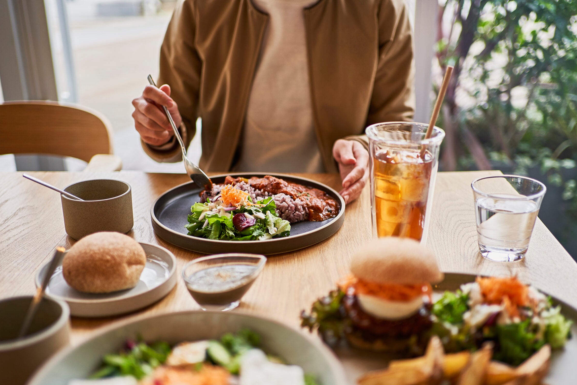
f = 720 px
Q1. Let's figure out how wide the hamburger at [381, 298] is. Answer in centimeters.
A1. 10.2 cm

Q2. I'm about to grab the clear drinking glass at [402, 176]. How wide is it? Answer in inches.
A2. 2.9 in

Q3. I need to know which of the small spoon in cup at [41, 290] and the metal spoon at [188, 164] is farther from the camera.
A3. the metal spoon

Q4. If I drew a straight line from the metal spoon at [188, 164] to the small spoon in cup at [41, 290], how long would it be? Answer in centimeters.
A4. 43.9 cm

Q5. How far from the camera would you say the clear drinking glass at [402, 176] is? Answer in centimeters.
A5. 81.2 cm

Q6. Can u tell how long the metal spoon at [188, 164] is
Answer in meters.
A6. 0.178 m

